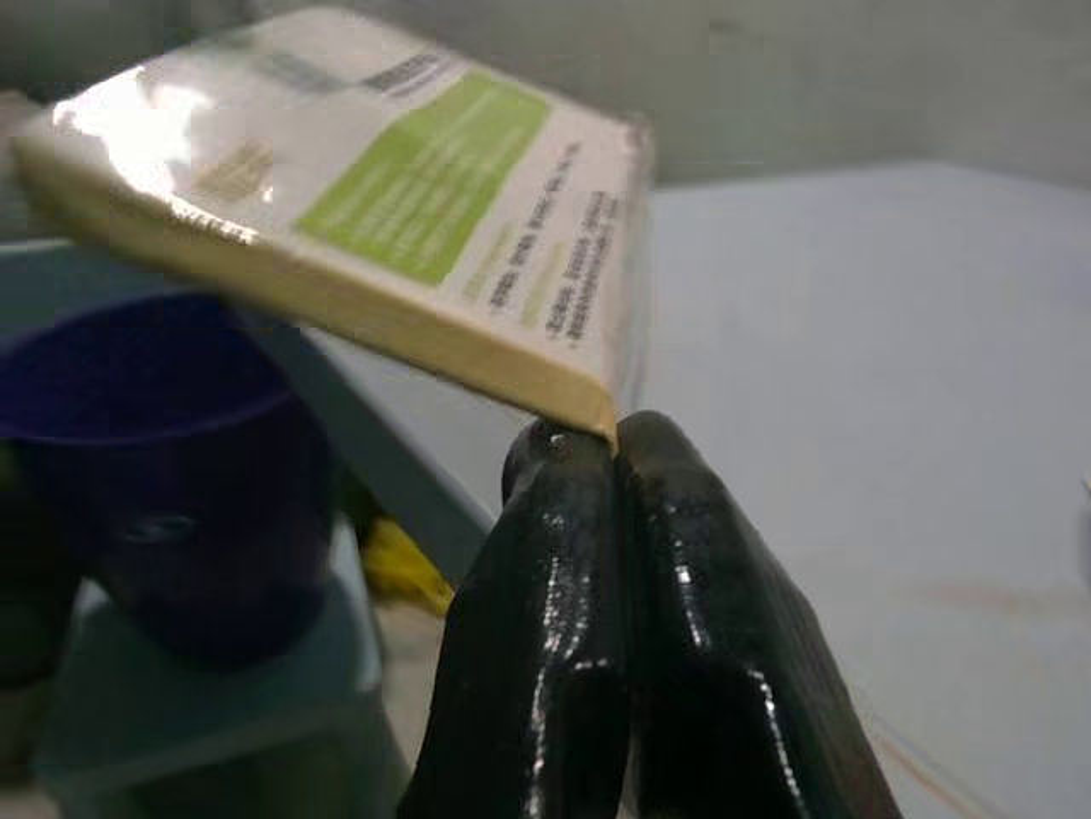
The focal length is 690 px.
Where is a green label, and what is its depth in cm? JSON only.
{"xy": [411, 200], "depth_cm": 11.2}
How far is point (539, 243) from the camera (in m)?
0.120
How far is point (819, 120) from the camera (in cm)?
87.5
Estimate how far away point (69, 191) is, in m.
0.078
